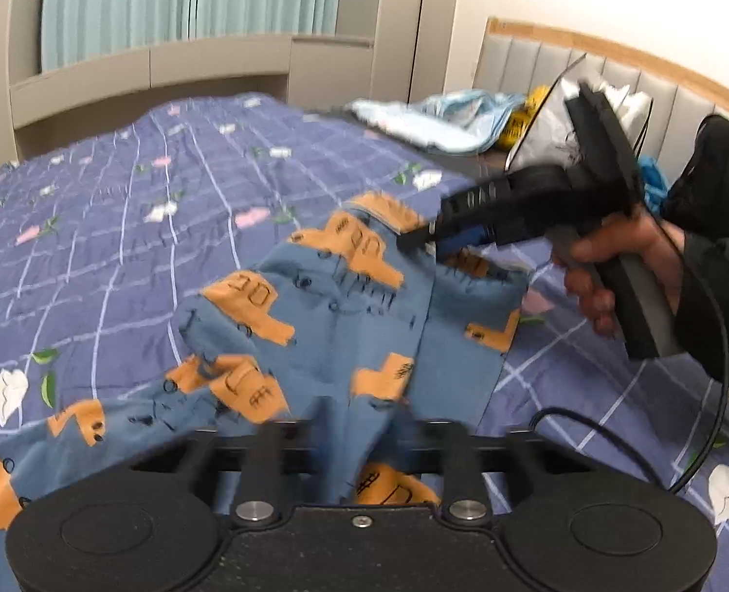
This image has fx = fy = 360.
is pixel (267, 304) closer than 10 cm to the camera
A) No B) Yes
A
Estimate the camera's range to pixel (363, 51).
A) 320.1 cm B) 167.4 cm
B
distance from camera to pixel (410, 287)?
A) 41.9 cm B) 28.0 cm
B
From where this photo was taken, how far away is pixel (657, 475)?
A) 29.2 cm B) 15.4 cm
B
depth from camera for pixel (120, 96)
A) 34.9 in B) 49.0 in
B
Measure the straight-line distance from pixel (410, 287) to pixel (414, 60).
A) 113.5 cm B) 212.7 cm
B
